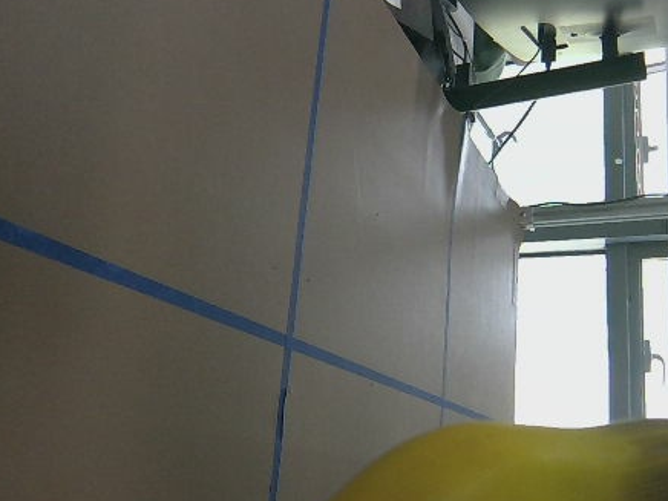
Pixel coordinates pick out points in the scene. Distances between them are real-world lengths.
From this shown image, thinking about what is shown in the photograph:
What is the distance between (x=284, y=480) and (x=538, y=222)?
914 millimetres

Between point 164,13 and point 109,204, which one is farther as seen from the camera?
point 164,13

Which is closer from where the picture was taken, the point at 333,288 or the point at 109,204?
the point at 109,204

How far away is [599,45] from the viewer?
112.7 cm

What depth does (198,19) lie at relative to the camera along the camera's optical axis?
18.71 inches

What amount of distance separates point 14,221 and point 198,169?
154 mm

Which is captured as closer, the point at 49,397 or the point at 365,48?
the point at 49,397

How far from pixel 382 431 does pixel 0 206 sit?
1.622 feet

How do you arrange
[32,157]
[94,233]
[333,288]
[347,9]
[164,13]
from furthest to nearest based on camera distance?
[347,9] > [333,288] > [164,13] > [94,233] > [32,157]

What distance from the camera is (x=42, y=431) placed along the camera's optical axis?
1.116ft

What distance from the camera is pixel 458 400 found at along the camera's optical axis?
95.9cm

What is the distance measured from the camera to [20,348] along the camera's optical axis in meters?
0.332

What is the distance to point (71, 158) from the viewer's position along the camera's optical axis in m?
0.367

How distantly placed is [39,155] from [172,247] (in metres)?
0.112

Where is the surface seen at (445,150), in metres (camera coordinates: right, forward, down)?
(0.144, 0.950, -0.130)

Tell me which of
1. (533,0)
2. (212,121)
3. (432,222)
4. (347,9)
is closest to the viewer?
(212,121)

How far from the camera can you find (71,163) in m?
0.367

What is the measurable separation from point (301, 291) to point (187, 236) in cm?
15.3

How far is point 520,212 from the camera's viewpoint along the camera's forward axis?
1.339 metres

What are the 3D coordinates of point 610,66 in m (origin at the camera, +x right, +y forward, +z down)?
(0.392, 1.055, -0.261)

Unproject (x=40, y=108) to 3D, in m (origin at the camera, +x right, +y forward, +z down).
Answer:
(-0.148, 0.351, -0.072)

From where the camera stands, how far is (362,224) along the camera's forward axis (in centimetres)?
70.2

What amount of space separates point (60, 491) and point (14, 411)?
52 mm
